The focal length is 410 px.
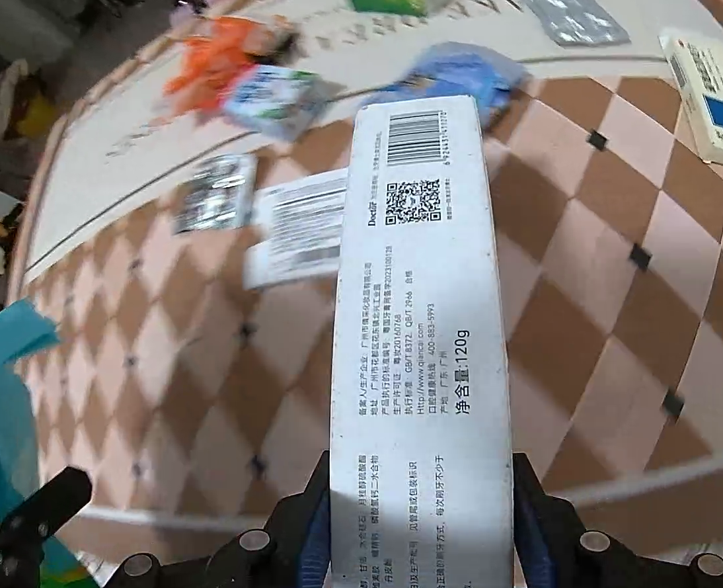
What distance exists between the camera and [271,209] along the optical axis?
10.58 inches

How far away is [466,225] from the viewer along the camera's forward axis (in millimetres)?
118

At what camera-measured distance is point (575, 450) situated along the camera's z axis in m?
0.169

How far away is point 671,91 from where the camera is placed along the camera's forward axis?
203mm

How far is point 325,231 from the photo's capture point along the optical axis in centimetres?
24.8

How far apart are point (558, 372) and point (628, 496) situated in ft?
0.248

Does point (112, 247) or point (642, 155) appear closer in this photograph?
point (642, 155)

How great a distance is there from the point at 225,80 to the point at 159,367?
0.240 m

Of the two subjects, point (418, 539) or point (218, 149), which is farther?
point (218, 149)

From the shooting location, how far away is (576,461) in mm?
167

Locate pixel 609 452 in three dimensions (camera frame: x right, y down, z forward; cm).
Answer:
(12.1, 7.5, 16.2)

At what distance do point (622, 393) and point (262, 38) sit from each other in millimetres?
410

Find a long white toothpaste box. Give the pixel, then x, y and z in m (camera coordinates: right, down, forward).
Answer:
(420,306), at (0.016, 0.003, 0.112)

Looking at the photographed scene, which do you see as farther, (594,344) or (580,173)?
(580,173)

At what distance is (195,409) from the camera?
9.75 inches

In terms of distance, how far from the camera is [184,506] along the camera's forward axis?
0.232 m

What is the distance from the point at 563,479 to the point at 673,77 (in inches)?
11.49

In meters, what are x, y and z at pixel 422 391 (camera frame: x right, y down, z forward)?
(0.016, 0.025, 0.103)
